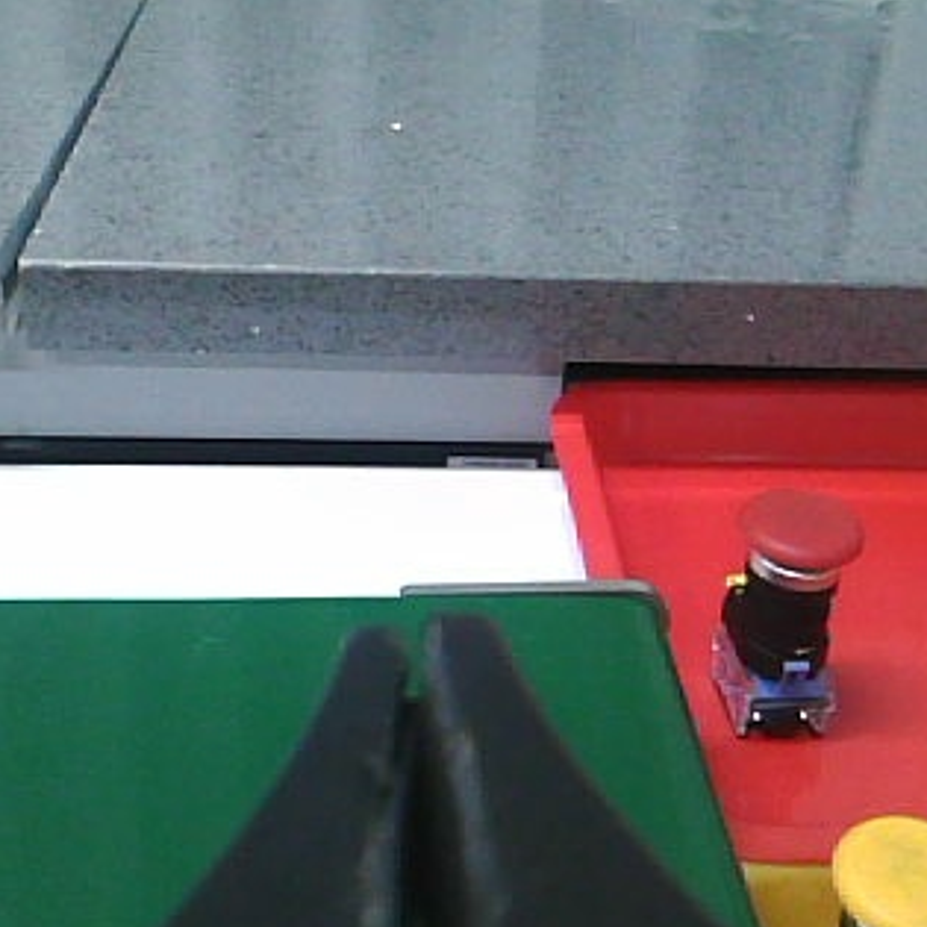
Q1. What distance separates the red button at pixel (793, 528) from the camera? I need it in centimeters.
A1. About 46 centimeters.

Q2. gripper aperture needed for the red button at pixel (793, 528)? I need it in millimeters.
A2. About 38 millimeters.

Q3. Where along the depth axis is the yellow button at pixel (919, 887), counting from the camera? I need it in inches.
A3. About 13 inches.

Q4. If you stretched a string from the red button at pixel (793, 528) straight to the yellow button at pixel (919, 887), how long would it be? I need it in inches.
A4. About 5 inches.

